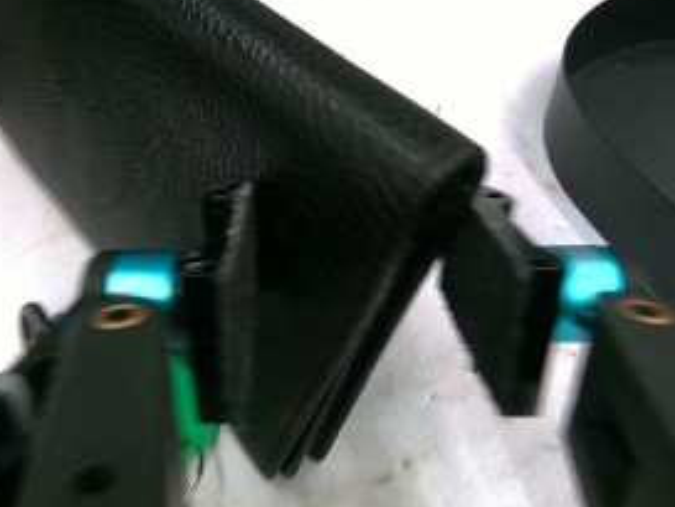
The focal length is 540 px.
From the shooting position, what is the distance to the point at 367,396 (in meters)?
0.15

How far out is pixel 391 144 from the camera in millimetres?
83

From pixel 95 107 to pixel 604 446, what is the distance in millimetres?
132

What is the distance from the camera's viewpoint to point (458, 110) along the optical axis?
225mm

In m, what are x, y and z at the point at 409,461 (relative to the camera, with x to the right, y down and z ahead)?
(0.018, 0.052, 0.136)

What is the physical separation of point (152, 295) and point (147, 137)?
5.6cm

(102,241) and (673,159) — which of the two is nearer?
(102,241)

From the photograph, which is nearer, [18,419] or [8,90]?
[18,419]

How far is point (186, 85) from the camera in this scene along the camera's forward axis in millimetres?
104

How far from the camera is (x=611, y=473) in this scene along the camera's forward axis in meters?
0.07

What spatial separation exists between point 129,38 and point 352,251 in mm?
69

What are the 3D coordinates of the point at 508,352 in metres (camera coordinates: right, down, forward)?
(0.025, 0.014, 0.079)

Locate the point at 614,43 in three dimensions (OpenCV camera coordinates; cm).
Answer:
(11.7, -8.9, 23.4)

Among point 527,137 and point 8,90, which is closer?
point 8,90

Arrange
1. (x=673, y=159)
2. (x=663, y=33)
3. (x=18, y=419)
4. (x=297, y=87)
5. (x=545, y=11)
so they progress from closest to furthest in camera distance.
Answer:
1. (x=18, y=419)
2. (x=297, y=87)
3. (x=673, y=159)
4. (x=663, y=33)
5. (x=545, y=11)

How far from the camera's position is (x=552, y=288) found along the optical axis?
75 millimetres

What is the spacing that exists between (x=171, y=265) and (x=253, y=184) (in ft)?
0.08

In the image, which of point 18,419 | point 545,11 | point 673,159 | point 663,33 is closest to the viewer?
point 18,419

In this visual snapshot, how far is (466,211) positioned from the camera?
0.09 m

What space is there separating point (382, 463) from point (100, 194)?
0.353 feet

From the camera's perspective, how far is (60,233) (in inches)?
7.51

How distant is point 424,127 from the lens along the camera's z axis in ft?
0.28

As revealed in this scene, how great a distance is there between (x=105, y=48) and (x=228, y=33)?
1.63 inches
